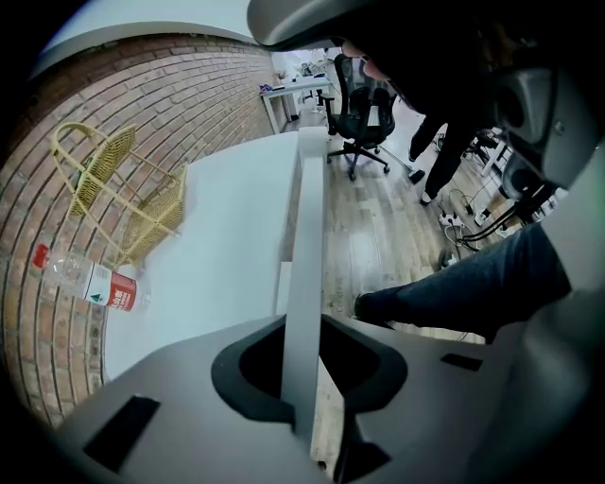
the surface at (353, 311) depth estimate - 30.7 in
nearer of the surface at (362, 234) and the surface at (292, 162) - the surface at (292, 162)
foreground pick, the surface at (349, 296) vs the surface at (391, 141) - the surface at (349, 296)
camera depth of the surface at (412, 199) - 41.6 in
